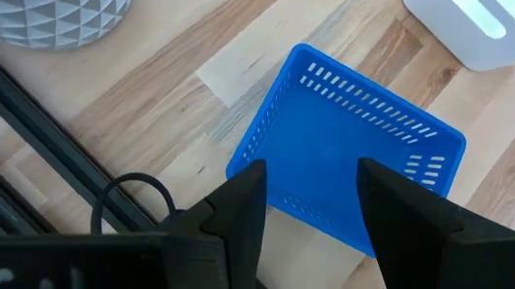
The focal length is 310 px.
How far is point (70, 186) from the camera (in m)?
0.240
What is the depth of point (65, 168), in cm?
22.6
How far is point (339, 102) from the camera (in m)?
0.278
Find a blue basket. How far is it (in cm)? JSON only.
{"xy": [332, 119], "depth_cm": 28.3}
